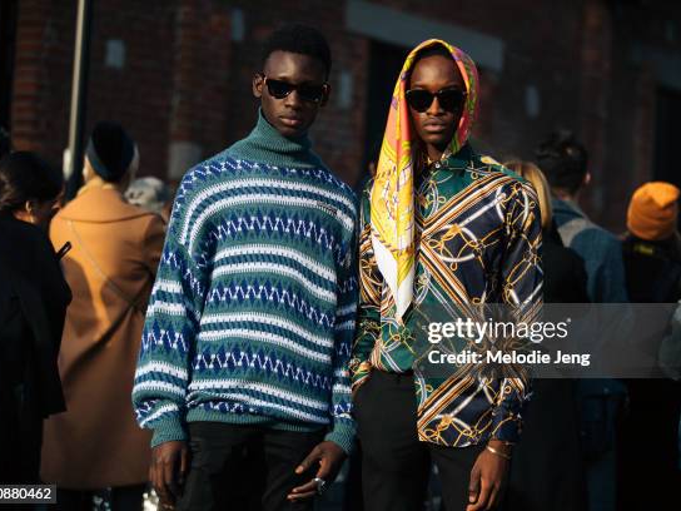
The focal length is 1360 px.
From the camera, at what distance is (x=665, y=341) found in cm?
563

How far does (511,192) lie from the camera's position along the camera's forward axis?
12.3 feet

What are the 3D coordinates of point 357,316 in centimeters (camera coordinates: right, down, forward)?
(5, 17, 389)

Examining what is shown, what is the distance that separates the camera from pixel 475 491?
3.55 m

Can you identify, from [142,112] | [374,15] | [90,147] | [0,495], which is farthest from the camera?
[374,15]

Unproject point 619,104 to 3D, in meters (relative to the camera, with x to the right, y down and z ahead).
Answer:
(3.15, -1.71, 15.41)

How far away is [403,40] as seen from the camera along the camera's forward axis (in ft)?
40.8

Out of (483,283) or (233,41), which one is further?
(233,41)

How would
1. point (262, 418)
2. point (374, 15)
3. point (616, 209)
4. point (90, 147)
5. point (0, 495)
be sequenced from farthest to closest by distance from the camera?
1. point (616, 209)
2. point (374, 15)
3. point (90, 147)
4. point (0, 495)
5. point (262, 418)

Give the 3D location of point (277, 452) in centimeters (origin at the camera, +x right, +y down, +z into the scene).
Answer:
(-17, 53, 365)

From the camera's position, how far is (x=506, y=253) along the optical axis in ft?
12.3

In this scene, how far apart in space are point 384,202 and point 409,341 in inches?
15.7

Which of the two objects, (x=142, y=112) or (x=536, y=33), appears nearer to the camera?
(x=142, y=112)

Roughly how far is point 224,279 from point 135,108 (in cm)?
670

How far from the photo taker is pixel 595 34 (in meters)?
14.9

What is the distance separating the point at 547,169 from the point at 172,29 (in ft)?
15.2

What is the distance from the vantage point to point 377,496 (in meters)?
3.75

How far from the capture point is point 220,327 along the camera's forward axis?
11.9ft

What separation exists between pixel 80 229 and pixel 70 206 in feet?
0.53

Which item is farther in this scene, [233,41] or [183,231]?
[233,41]

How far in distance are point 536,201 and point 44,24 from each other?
6.53m

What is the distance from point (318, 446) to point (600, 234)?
2.83 m

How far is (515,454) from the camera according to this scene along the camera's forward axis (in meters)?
5.29
